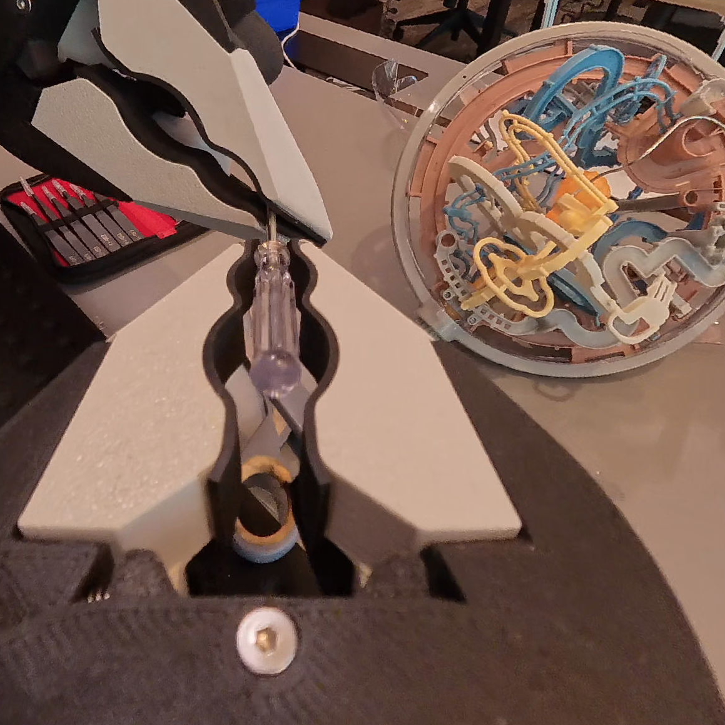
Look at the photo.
how much behind the small screwdriver at pixel <274, 316> is the spot at pixel <475, 273>
Answer:
Approx. 21.2 cm.
what depth is the spot at pixel <483, 38> at
Answer:
Approx. 198.6 cm.
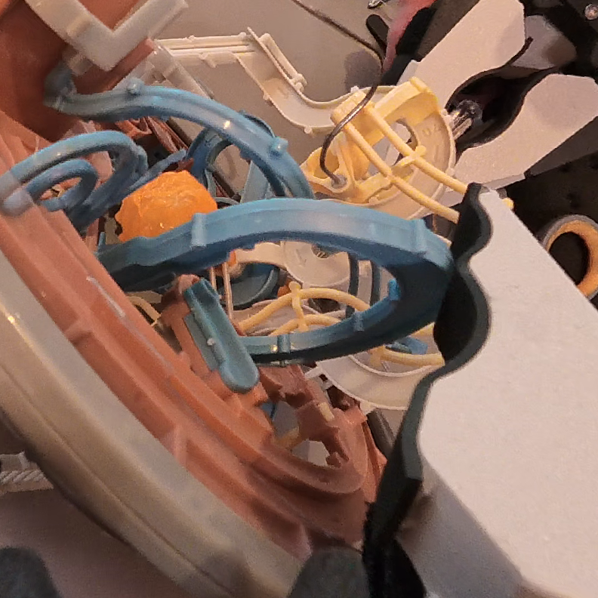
how much behind the spot at pixel <13, 426> is the spot at pixel <439, 115>
Answer:
Approx. 11.4 cm.
what depth is the spot at pixel <76, 199> at
Answer:
Approx. 10.3 cm.
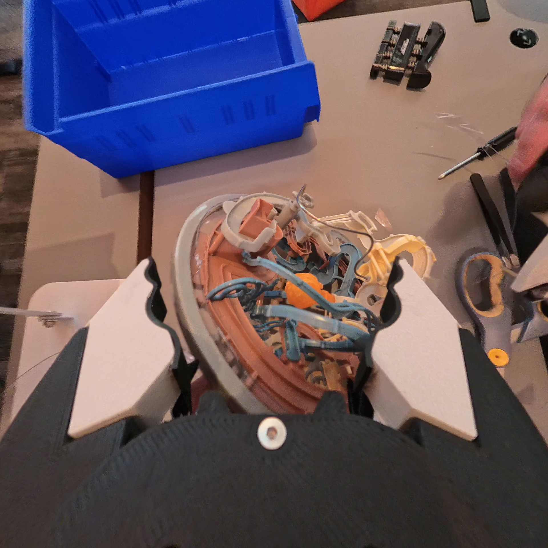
how much behind the spot at pixel <461, 383> is the black bit holder at pixel <406, 53>
Answer:
Approx. 24.0 cm.
what depth is the beige table at pixel <370, 133> at
Answer:
Approx. 30.5 cm.
